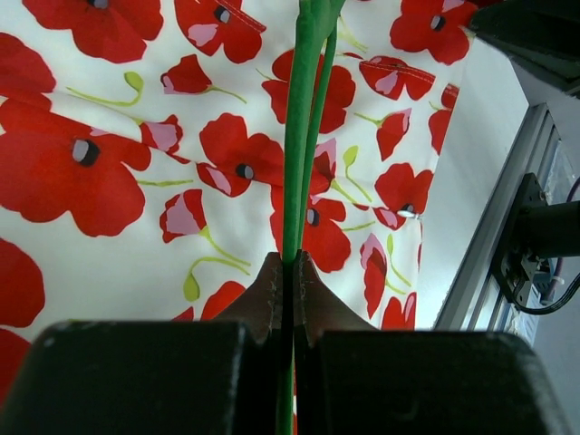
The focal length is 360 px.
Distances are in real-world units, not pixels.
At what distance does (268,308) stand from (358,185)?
173mm

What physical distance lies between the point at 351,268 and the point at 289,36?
15.9 centimetres

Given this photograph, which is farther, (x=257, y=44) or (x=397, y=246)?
(x=397, y=246)

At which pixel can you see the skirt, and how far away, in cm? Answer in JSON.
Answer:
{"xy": [136, 181], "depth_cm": 16.0}

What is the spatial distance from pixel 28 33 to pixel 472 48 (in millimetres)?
476

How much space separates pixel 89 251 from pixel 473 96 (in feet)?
1.452

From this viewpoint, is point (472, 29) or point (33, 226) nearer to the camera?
point (33, 226)

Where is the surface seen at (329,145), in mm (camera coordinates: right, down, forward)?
(24, -47, 236)

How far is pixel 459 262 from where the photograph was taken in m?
0.339

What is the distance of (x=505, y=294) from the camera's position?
0.380m

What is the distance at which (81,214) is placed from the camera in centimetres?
14.4

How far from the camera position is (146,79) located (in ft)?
0.570

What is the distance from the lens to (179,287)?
0.164 meters

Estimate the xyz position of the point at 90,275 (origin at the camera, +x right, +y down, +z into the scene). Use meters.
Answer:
(-0.082, 0.024, 0.141)

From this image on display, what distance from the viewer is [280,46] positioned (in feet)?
0.753

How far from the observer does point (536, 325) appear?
1.352 ft

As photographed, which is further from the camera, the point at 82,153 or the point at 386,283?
the point at 386,283

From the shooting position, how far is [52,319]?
0.132m
